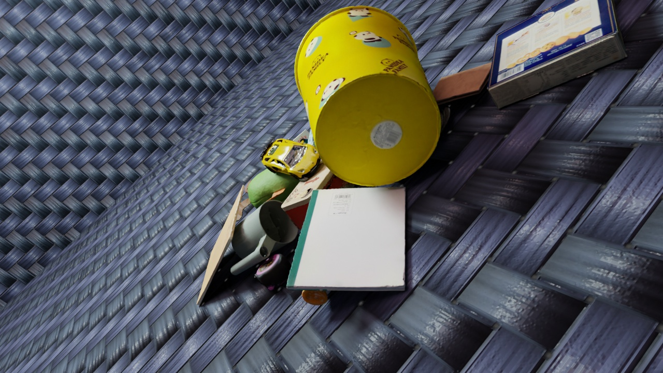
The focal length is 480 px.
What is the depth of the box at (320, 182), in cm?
85.3
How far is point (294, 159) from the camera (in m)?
0.871
